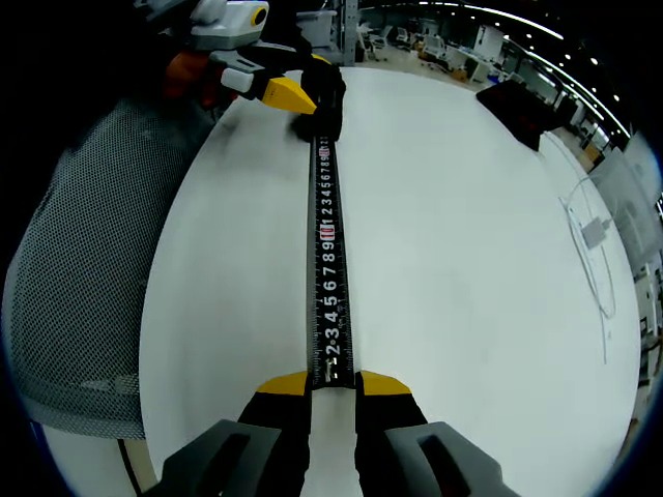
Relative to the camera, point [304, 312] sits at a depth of 0.143 m.
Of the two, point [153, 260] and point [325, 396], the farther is point [153, 260].
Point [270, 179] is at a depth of 0.193 m.
